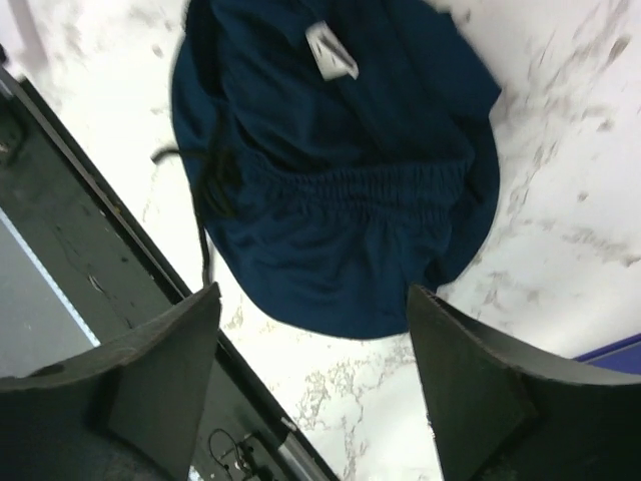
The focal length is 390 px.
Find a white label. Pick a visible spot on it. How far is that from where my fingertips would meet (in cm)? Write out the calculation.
Where the fingertips would meet: pixel (313, 296), depth: about 14.9 cm
White label: pixel (335, 62), depth: about 24.6 cm
Forward = object depth - fingertip depth = 24.6 - 14.9 = 9.7 cm
Right of the fingertips: about 1.2 cm
Down from the fingertips: about -13.3 cm
Distance = sqrt(forward^2 + right^2 + down^2) = sqrt(9.7^2 + 1.2^2 + (-13.3)^2) = 16.5 cm
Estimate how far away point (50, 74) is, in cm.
42.1
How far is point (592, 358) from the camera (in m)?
0.278
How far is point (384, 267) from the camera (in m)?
0.265
